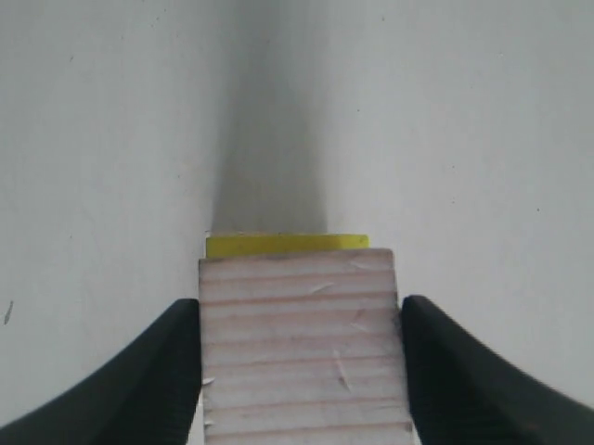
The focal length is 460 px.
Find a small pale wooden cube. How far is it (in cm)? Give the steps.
Location: (303, 359)
Edges: (202, 355), (400, 346)
Size in the image = √((400 - 202)² + (355 - 346)²) = 198 px
True size ≈ 4.7 cm
Distance from the camera = focal length · true size / size in the image = 460 · 4.7 / 198 = 10.9 cm
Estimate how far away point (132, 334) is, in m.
0.284
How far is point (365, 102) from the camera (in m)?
0.335
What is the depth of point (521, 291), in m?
0.328
